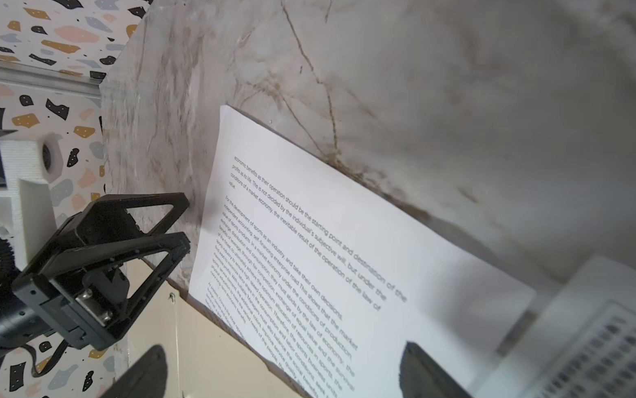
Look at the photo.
Query: From point (x=331, y=193), how far is point (x=283, y=318) in inches?
Result: about 3 in
Query: Along the viewing direction, how far away is point (x=311, y=305) in inches?
Result: about 6 in
Query: Find the distance between point (x=551, y=193) and the camera. [inches]
Result: about 4 in
Query: Of the two, point (x=331, y=193) and point (x=409, y=350), which one is farther back?
Result: point (x=331, y=193)
Query: the depth at point (x=364, y=131) in inches?
Result: about 5 in
Query: Is point (x=283, y=318) more distant from the camera than 10 in?
Result: no
Query: Find the depth of point (x=462, y=105). [inches]
Result: about 4 in
